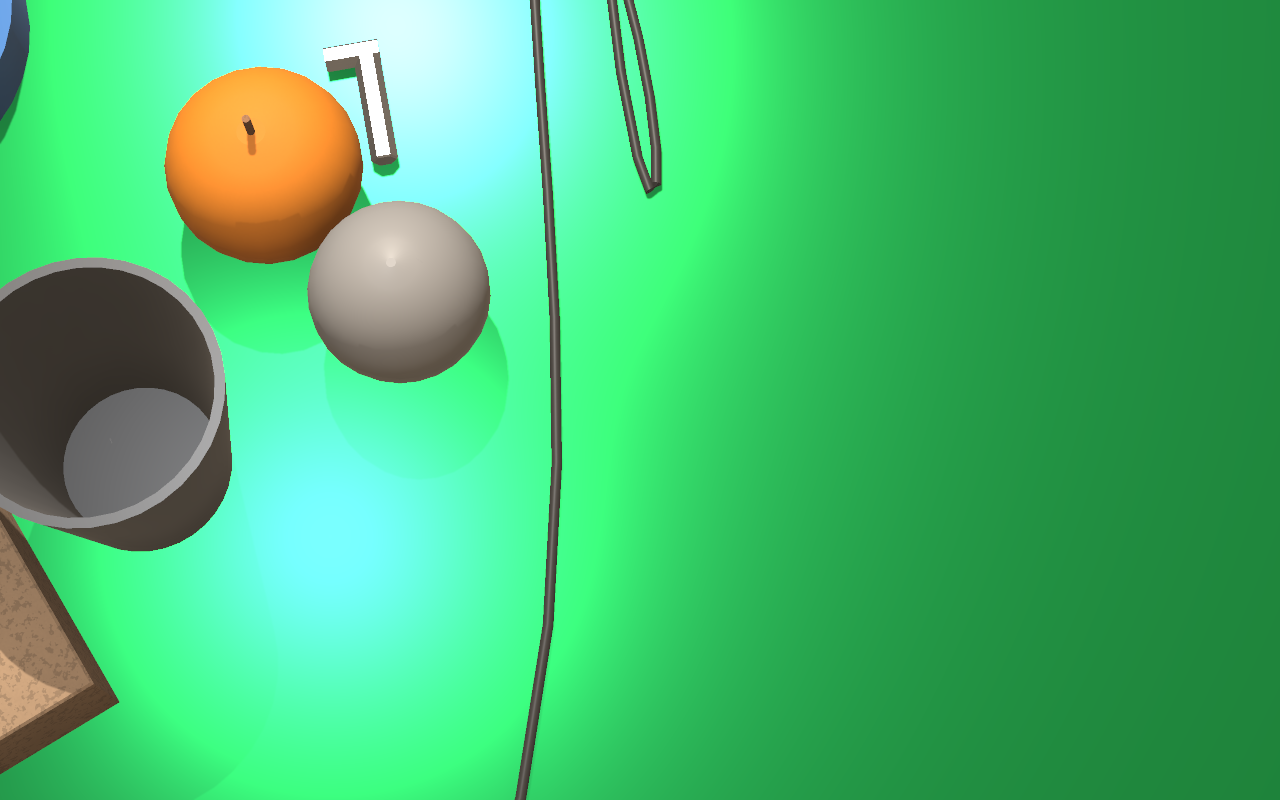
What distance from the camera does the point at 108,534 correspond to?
667 mm

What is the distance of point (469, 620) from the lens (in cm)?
72.7

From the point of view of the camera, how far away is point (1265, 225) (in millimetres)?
765

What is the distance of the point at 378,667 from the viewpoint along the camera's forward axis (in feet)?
2.37

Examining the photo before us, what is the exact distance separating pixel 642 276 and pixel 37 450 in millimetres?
199

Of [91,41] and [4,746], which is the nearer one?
[4,746]

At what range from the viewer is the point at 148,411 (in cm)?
74.0

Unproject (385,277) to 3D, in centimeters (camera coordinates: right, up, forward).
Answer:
(-7.6, 3.7, 69.8)

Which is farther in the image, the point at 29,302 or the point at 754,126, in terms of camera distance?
the point at 754,126

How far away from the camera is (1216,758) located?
71.8cm

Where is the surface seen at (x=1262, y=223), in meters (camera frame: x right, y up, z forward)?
(0.205, 0.058, 0.765)

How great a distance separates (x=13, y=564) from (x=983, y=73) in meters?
0.35

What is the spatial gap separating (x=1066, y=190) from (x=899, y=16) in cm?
8.2

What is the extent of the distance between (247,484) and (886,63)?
0.830 feet

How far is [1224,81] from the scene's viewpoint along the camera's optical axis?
2.554ft

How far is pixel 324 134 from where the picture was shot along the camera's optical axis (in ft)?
2.35
